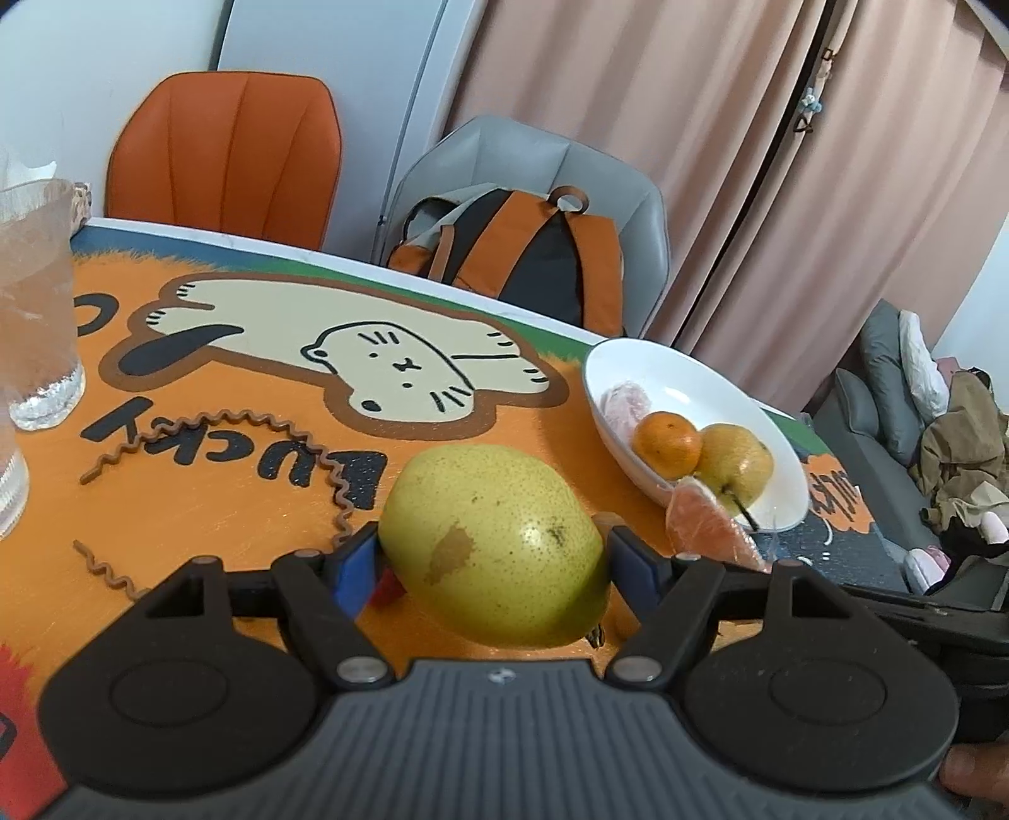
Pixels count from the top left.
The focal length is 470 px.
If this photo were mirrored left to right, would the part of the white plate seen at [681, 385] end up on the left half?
yes
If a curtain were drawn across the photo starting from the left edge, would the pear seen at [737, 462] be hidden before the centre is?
no
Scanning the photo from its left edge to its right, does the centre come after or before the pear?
before
